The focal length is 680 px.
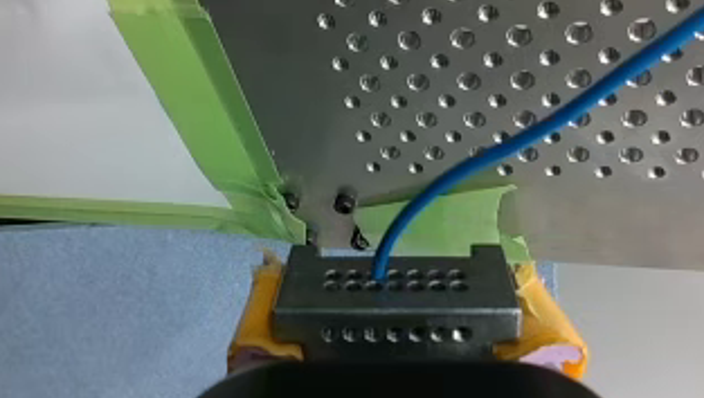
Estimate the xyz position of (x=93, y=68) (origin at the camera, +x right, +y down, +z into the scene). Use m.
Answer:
(-0.118, -0.060, 0.317)

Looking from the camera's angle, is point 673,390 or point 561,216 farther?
point 673,390

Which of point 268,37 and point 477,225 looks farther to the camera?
point 477,225

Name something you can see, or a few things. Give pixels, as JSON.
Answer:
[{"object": "blue cable", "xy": [626, 77]}]

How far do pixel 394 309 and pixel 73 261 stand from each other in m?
0.40

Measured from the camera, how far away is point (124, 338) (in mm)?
501

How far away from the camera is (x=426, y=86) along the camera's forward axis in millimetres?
274

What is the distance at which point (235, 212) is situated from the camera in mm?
387

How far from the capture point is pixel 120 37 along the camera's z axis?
0.30m

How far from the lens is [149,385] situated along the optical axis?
0.53 meters

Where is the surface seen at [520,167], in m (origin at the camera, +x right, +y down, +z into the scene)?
(0.075, -0.014, 0.296)

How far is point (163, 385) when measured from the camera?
1.737ft

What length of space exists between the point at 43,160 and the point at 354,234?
18.1cm

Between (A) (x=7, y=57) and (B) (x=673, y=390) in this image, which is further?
(B) (x=673, y=390)

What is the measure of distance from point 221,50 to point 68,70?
0.281 ft

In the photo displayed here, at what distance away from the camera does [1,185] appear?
1.389 feet

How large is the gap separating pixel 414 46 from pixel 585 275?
0.588ft

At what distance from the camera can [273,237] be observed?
15.51 inches
